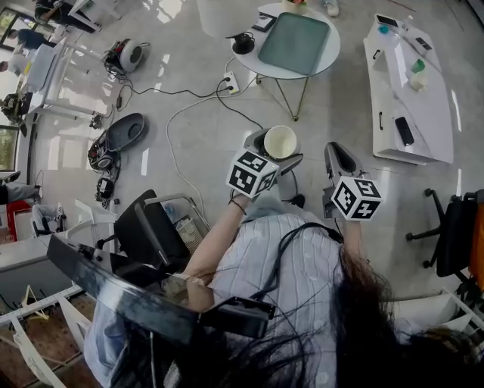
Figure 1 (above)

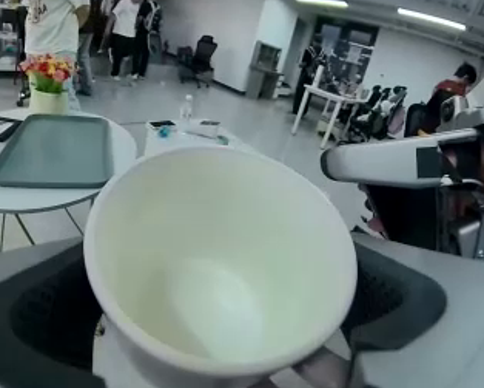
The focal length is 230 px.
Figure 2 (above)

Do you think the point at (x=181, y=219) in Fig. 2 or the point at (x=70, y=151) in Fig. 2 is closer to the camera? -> the point at (x=181, y=219) in Fig. 2
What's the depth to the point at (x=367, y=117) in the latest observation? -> 3.08 meters
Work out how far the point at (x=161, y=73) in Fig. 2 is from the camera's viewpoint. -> 4.07 meters
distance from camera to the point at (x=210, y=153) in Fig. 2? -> 0.10 meters
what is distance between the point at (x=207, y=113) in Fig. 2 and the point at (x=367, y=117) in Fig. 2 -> 2.33 meters
